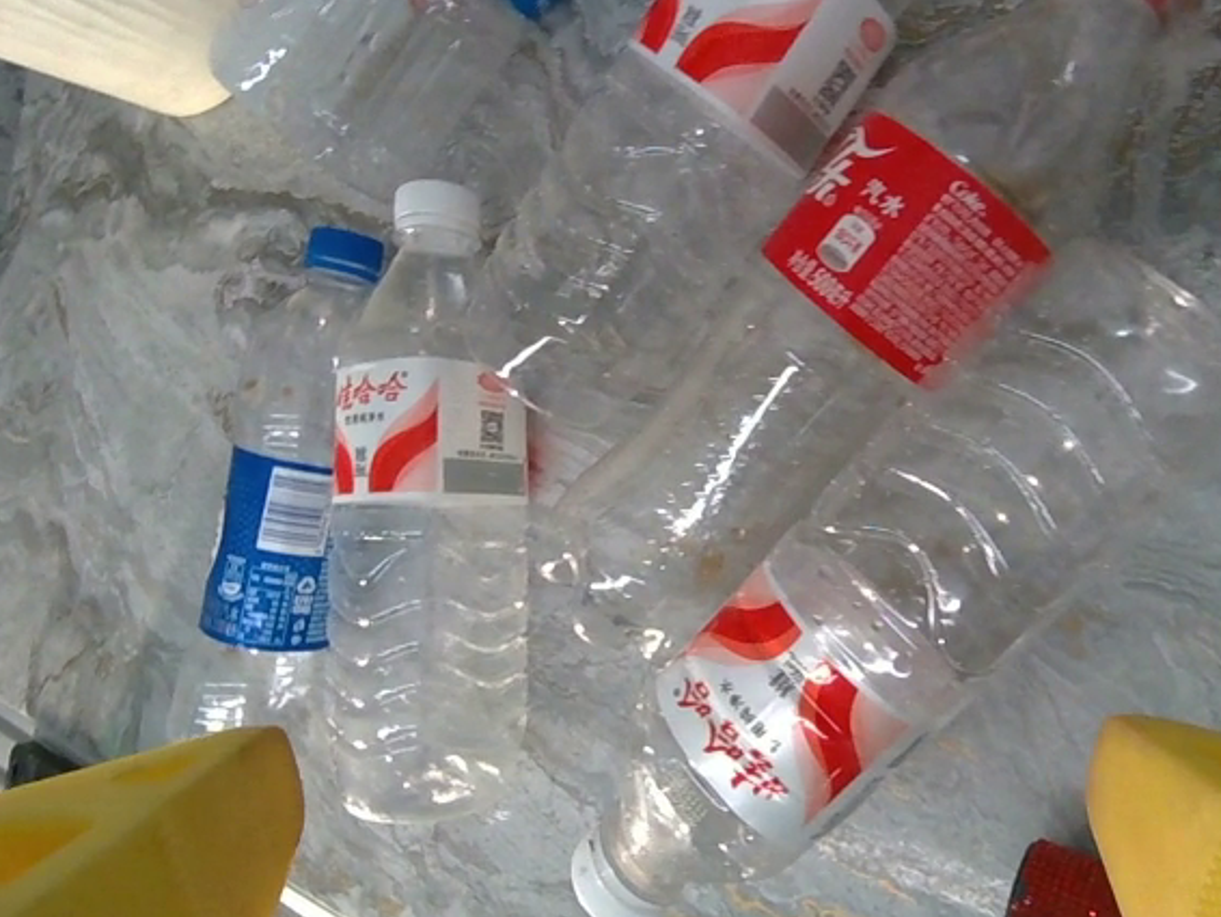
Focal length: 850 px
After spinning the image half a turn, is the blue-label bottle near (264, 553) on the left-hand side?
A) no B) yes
A) no

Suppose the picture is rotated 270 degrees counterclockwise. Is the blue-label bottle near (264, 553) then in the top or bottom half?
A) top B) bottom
A) top

